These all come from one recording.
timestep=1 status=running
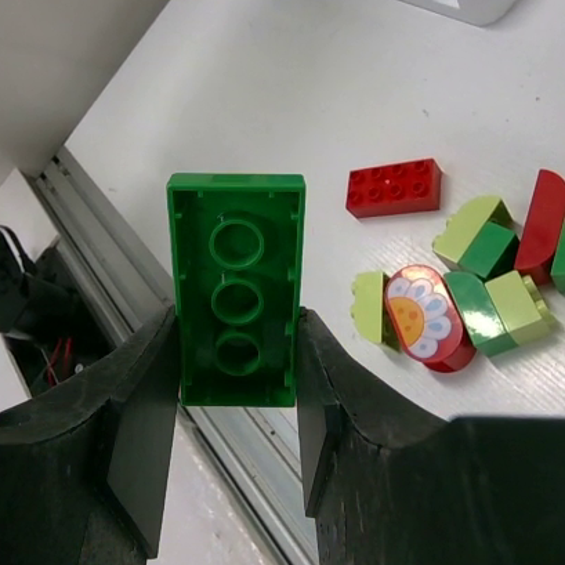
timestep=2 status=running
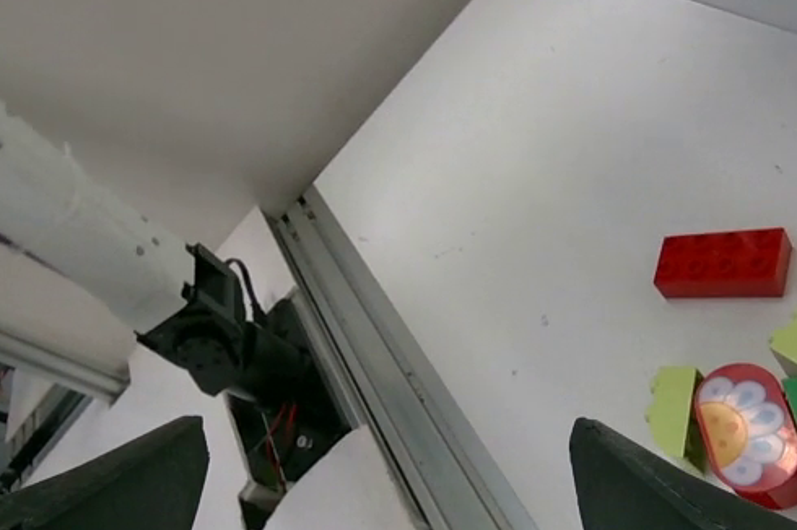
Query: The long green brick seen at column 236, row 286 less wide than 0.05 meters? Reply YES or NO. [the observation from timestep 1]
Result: YES
